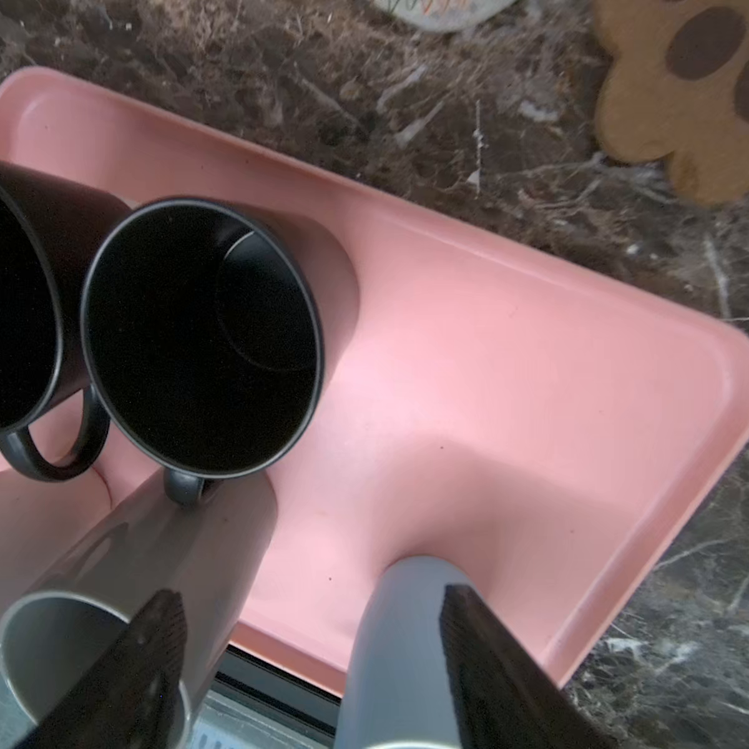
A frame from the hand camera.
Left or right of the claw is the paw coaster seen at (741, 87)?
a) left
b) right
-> b
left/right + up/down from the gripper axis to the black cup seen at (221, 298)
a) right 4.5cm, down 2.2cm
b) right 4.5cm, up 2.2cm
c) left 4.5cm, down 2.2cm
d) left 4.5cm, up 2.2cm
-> d
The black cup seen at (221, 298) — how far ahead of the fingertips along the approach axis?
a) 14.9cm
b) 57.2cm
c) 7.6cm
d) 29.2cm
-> a
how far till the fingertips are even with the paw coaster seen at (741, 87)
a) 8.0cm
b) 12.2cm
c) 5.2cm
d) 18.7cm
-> b
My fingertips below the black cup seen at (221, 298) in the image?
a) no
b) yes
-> b
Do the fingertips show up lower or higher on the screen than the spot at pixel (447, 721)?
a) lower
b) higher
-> b
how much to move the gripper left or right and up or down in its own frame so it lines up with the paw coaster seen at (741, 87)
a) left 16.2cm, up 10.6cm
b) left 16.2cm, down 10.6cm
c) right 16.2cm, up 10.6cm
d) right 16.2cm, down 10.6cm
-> c
